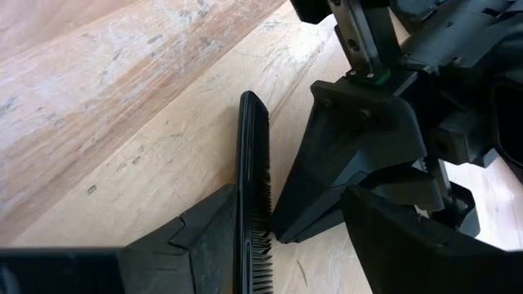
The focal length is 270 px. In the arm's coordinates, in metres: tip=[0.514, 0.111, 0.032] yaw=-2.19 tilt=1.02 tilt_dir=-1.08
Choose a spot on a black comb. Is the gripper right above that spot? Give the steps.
Black comb: at (253, 270)
Spot straight below the gripper: (259, 205)
Error right in the picture ≈ 0.000 m
Error up in the picture ≈ -0.027 m
Picture right, in the arm's axes = (cos(yaw), sin(yaw)) = (cos(-2.19), sin(-2.19)) = (-0.580, -0.814)
Picture up, in the arm's axes = (-sin(yaw), cos(yaw)) = (0.814, -0.580)
Move = error right × picture right + error up × picture up = 0.000 × (-0.580, -0.814) + (-0.027) × (0.814, -0.580) = (-0.022, 0.016) m
Goal = tip + move = (0.514, 0.111) + (-0.022, 0.016) = (0.492, 0.127) m
Distance to move = √((-0.022)² + 0.016²) = 0.027 m
Lined up (within 0.02 m)? 0.027 ≥ 0.02, so no
